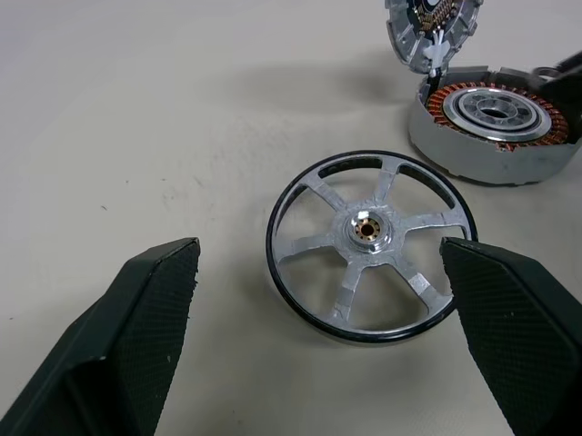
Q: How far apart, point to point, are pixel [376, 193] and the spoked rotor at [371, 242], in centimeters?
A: Roughly 2.5 centimeters.
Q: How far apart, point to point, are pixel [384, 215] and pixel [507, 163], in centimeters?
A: Roughly 8.3 centimeters.
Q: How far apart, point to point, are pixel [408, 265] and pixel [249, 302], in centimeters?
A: Roughly 6.8 centimeters.
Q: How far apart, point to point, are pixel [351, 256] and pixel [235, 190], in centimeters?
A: Roughly 8.2 centimeters.
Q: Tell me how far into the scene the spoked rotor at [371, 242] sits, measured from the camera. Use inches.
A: Roughly 5.8 inches.
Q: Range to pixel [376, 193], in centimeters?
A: Roughly 15.8 centimeters.
